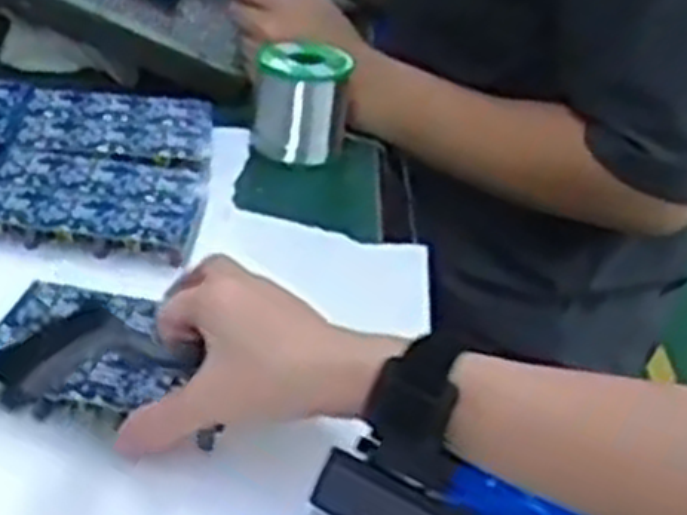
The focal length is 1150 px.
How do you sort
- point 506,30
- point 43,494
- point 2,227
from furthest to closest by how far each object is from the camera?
1. point 506,30
2. point 2,227
3. point 43,494

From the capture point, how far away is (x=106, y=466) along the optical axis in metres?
0.528

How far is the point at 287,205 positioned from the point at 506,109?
0.186 metres

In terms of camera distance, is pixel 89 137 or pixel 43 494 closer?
pixel 43 494

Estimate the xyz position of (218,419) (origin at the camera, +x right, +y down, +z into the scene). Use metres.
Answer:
(-0.056, 0.072, 0.515)

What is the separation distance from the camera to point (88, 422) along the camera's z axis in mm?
537

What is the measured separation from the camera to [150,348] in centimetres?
48.7

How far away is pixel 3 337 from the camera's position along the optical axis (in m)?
0.581

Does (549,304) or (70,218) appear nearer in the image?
(70,218)

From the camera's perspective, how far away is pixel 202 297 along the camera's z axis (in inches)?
20.63

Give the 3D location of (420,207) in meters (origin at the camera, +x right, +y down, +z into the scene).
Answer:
(0.061, -0.041, 0.937)

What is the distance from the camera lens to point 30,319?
1.942 ft

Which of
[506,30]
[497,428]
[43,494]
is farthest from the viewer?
[506,30]

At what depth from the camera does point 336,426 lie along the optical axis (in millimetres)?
522

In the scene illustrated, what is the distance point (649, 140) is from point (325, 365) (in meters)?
0.385

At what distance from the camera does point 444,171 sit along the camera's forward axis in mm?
883

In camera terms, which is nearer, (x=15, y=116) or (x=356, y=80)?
(x=15, y=116)

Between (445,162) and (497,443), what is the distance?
420 mm

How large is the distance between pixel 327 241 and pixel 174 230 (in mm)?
110

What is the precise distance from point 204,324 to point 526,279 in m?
0.442

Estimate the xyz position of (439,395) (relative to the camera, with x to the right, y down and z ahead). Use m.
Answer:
(0.038, 0.055, 0.471)

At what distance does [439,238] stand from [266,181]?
0.194 meters

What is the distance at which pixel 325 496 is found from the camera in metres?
0.502
